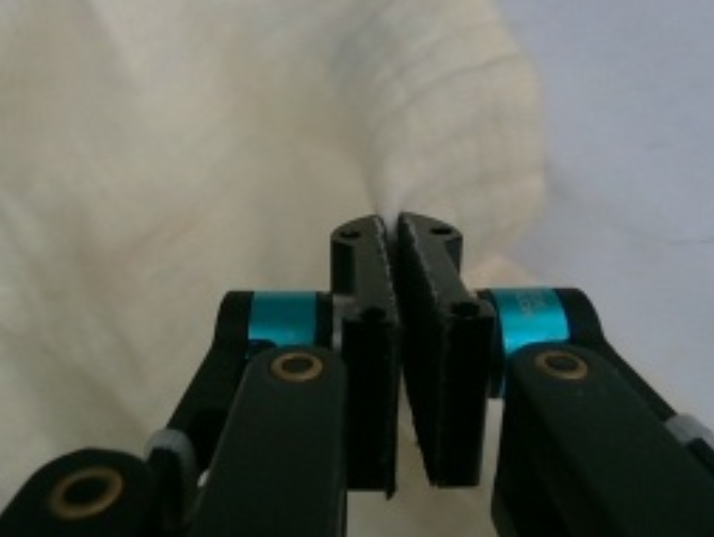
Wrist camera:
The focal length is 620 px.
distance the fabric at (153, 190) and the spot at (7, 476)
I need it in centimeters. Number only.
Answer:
7.4
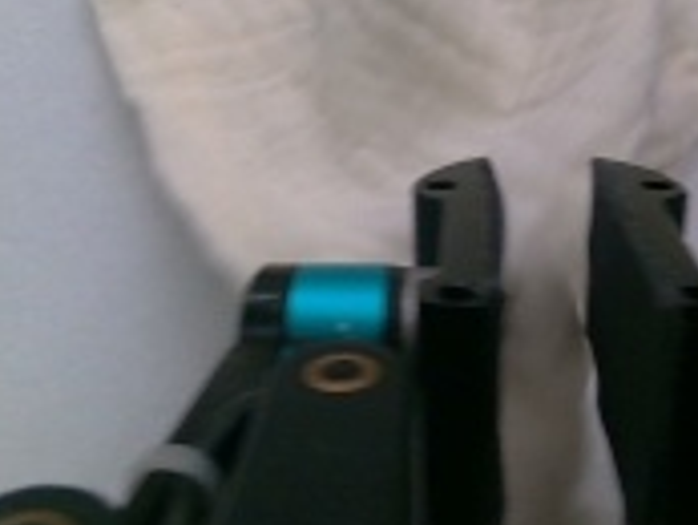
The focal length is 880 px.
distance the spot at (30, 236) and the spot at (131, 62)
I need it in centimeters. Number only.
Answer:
3.9
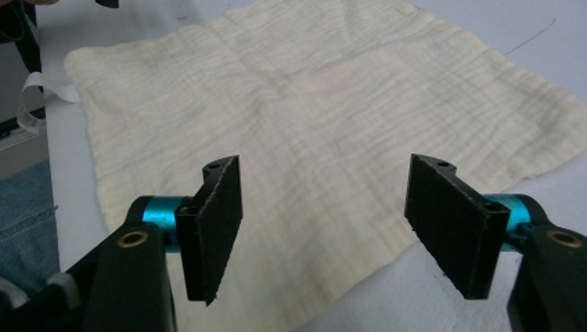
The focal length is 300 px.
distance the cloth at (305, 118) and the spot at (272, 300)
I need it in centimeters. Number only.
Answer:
12.0
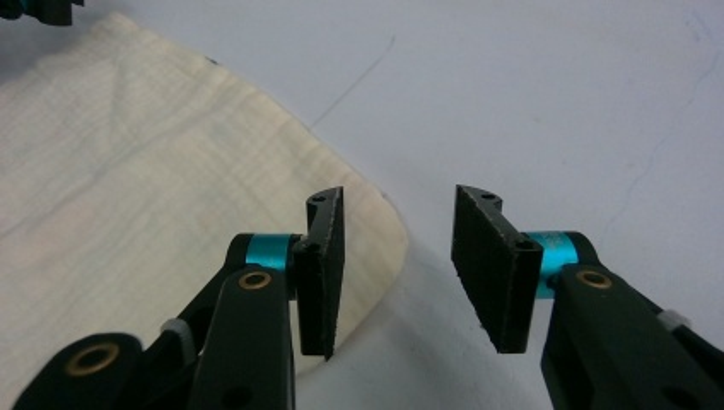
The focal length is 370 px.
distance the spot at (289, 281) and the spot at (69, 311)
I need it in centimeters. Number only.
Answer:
13.6
